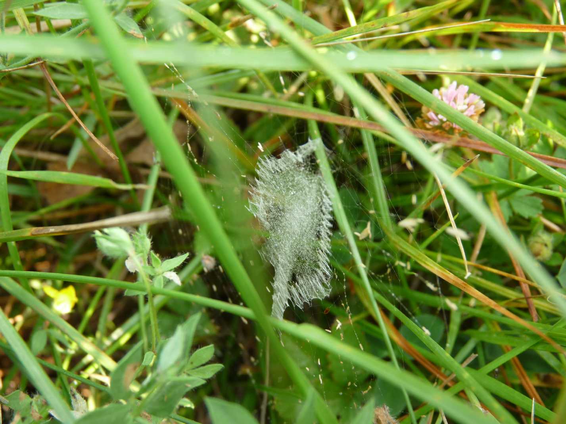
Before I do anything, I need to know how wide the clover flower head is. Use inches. ~0.6 inches
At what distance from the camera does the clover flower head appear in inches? ~5.5 inches
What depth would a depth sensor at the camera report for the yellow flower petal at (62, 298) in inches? ~5.9 inches
